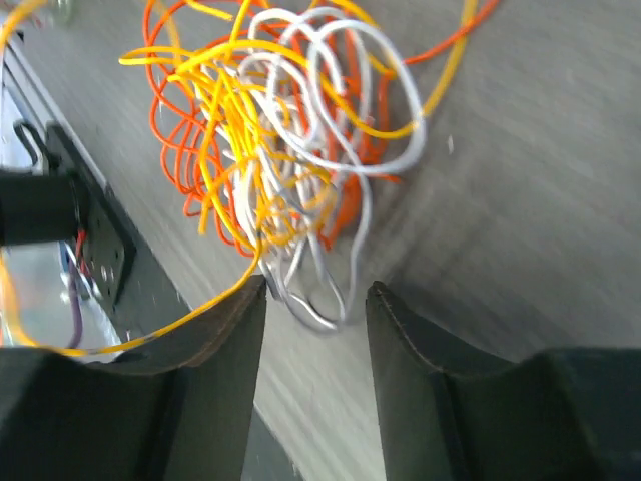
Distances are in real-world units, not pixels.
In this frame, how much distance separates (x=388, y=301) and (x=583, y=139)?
6.9 cm

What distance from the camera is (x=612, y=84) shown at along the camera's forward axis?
9.8cm

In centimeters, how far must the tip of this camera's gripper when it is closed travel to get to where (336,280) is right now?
2.0

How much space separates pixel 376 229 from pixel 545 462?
0.115m

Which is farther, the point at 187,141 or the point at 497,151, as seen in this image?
the point at 187,141

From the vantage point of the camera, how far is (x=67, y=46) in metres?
0.349

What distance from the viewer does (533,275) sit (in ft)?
0.379

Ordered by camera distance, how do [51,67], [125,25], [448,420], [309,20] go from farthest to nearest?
[51,67] > [125,25] > [309,20] > [448,420]

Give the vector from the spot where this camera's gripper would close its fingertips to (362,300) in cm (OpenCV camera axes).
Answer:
(1.9, 0.6, 1.0)

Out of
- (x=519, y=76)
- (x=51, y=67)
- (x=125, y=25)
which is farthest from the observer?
(x=51, y=67)

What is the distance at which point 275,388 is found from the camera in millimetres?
203

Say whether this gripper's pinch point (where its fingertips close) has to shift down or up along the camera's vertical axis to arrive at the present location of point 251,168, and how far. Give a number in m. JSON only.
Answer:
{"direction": "up", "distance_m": 0.043}

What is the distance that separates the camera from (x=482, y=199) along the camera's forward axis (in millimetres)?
123

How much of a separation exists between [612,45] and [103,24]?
0.331m

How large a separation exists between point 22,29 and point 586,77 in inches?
21.76

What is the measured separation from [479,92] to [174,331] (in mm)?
110

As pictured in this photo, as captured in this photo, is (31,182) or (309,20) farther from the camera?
(31,182)

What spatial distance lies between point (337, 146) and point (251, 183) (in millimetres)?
33

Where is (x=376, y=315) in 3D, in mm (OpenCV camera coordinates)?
(17, 24, 126)

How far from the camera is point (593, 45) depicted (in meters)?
0.100

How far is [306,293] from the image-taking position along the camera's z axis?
18.0 cm

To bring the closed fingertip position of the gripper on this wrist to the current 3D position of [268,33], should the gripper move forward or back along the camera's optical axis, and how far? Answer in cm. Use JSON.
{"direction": "forward", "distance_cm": 1.9}

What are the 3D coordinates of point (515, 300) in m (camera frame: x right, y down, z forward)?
(0.059, 0.018, 0.120)

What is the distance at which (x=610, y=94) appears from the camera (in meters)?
0.099

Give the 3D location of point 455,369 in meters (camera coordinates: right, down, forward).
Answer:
(0.023, 0.022, 0.066)

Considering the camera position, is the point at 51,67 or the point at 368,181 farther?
the point at 51,67

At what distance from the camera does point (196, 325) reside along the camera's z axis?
0.313 ft
